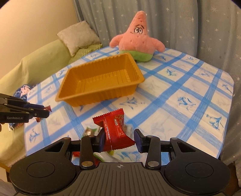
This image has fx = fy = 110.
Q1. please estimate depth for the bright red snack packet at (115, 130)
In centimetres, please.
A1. The depth is 13.2 centimetres.

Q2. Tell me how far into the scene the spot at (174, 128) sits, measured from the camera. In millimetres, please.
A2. It's about 250 millimetres away.

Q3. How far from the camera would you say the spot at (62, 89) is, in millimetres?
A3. I'd estimate 346 millimetres.

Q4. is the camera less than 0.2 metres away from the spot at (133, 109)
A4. nope

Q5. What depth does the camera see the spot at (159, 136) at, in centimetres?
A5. The depth is 24.5 centimetres.

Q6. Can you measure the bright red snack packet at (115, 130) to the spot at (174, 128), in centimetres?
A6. About 18.4 centimetres, straight-line.

